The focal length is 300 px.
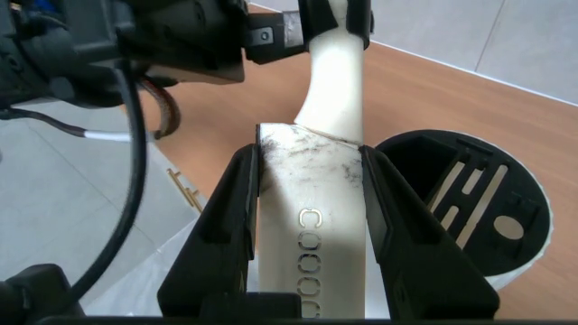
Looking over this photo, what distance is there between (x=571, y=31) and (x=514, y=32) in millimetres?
79

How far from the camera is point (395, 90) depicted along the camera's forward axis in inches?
26.20

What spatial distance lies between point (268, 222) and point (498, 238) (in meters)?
0.190

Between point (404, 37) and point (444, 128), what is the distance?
0.928ft

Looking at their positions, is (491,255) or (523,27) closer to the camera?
(491,255)

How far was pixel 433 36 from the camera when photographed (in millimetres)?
662

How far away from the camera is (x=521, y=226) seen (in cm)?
22.2

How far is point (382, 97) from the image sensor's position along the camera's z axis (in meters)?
0.652

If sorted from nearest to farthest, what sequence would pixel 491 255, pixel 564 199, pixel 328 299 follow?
pixel 328 299
pixel 491 255
pixel 564 199

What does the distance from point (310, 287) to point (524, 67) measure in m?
0.675

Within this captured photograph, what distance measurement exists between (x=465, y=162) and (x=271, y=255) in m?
0.220

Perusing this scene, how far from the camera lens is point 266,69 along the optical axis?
2.686ft

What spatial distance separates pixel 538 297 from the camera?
1.177 ft

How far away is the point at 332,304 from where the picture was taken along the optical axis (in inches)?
5.05

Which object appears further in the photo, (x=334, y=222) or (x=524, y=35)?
(x=524, y=35)

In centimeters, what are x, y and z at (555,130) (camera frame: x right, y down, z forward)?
(49.9, -6.3, 54.1)

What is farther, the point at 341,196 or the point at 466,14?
the point at 466,14

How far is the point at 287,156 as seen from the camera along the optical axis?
0.138 meters

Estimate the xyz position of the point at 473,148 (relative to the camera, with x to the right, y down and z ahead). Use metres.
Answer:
(0.170, -0.014, 0.267)

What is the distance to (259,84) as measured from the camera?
30.51 inches

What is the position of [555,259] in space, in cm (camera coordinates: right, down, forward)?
(35.5, 12.7, 38.6)

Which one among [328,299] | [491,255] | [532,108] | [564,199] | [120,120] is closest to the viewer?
[328,299]

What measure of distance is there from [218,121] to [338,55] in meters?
0.581
